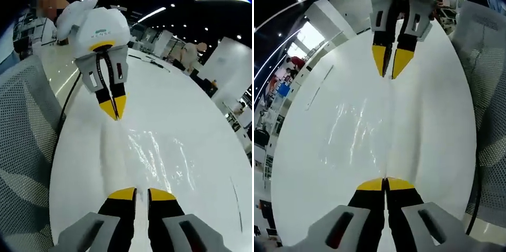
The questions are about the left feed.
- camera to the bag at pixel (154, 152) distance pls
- About 24.5 cm.
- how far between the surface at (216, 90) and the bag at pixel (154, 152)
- About 235.8 cm.
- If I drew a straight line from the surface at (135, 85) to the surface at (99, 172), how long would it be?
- About 36.9 cm.
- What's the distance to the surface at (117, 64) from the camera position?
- About 15.7 cm.
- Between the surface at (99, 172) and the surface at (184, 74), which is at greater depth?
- The surface at (184, 74).
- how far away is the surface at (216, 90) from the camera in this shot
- About 160.6 cm.
